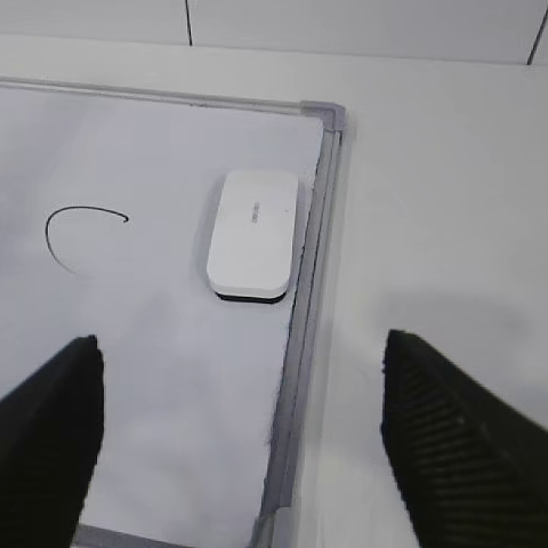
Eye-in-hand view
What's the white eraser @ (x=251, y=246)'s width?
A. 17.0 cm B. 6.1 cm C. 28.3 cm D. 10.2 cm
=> B
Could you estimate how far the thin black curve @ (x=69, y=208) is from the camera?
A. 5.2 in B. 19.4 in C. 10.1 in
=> B
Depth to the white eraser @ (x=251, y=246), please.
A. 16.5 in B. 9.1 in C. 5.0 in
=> A
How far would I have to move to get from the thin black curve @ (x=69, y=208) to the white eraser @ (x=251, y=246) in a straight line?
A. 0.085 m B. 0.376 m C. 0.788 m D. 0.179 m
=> D
